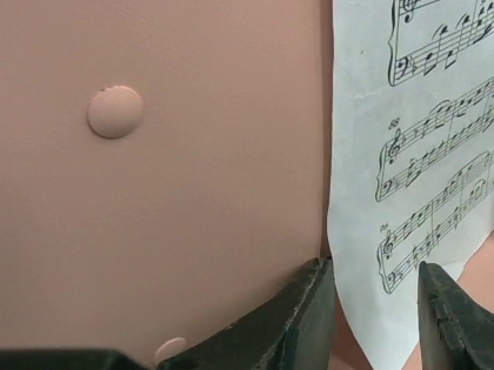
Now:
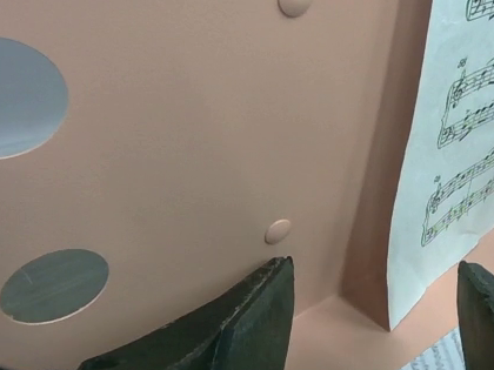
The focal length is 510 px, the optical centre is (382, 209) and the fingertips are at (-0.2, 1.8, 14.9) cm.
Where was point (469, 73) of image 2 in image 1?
[407, 128]
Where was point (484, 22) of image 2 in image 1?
[417, 80]
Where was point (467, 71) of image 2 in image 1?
[403, 127]
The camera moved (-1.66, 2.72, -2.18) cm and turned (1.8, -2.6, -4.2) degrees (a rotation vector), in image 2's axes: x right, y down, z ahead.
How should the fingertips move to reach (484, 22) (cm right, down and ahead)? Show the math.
Same point in image 1: (417, 80)
Lens distortion: small
With the camera's turn undone = (417, 80) rotated by (-1.8, 2.6, 4.2) degrees = (449, 100)
Parallax in y = 100 - 22 = 78 px
Pixels from centre = 100 - 209 = -109 px
Depth = (focal length * move down - pixels from centre * move ahead) / parallax = (510 * 2.72 - (-109) * (-2.18)) / 78 = (1387.2 - 237.62) / 78 = 1149.58 / 78 = 14.7 cm
Right of the camera = (x - centre x) * depth / focal length = (484 - 382) * 14.7 / 510 = 2.9 cm
Down from the camera = (y - centre y) * depth / focal length = (22 - 209) * 14.7 / 510 = -5.4 cm
Offset = (right, down, depth) - fingertips = (2.9, -5.4, 14.7) - (-0.2, 1.8, 14.9) = (3.1, -7.2, -0.2) cm
Would closing now pinch that exact spot? no
